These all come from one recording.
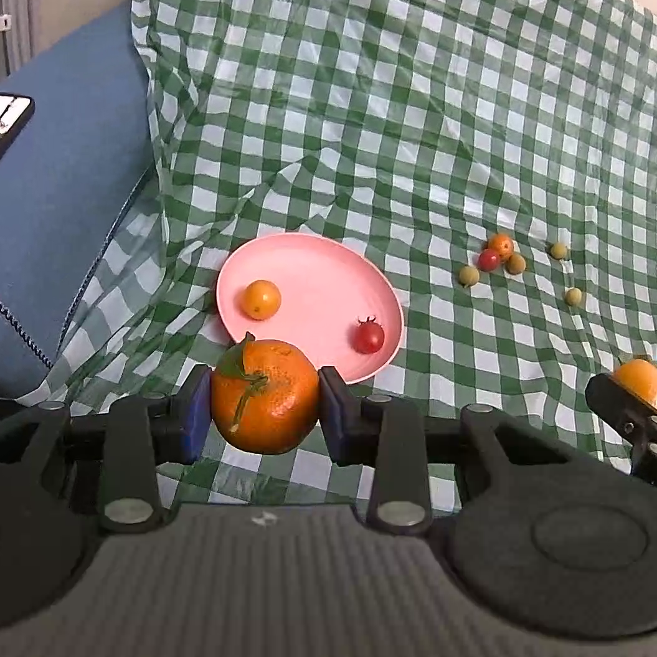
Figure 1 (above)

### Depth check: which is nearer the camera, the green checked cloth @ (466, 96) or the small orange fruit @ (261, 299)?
small orange fruit

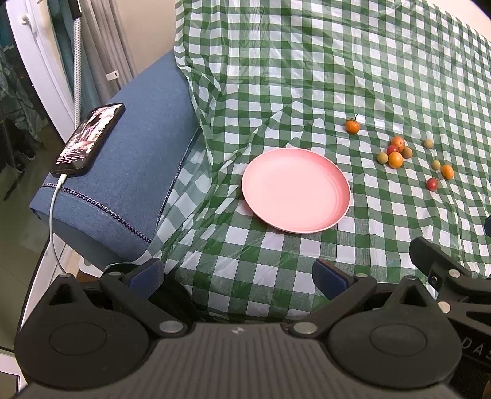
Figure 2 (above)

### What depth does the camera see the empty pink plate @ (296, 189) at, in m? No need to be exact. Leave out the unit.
0.41

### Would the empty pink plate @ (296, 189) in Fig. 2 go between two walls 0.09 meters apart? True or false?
False

